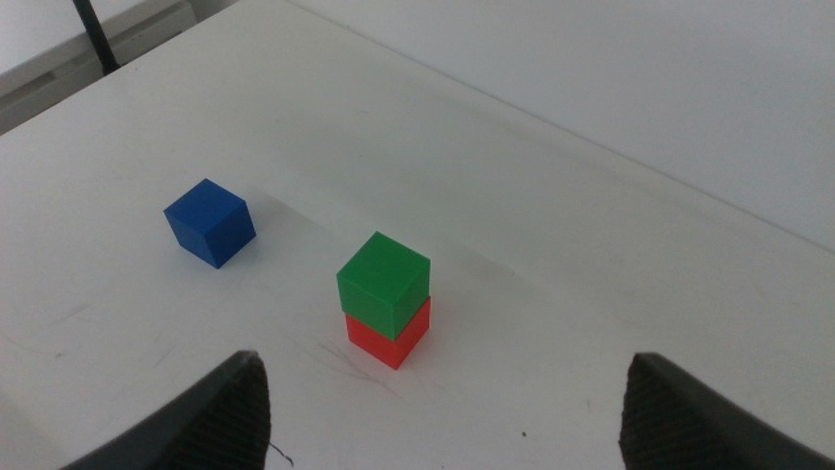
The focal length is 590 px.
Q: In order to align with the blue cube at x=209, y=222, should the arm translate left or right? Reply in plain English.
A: Relative to the end effector, the blue cube at x=209, y=222 falls on the left.
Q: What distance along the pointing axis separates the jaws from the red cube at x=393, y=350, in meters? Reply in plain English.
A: Moving straight along its axis, the tool tip reaches the level of the red cube at x=393, y=350 after 0.304 m.
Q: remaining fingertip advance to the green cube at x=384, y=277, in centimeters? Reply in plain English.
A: Depth-wise, along the approach, the green cube at x=384, y=277 lies in front of the fingers by 28.8 cm.
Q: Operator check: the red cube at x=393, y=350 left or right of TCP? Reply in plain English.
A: The red cube at x=393, y=350 lies to the gripper's left.
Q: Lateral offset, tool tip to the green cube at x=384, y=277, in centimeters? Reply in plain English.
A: Measured left/right from the fingertips, the green cube at x=384, y=277 sits 3.0 cm to the left.
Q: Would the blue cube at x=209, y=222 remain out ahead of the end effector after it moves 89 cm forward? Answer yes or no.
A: no
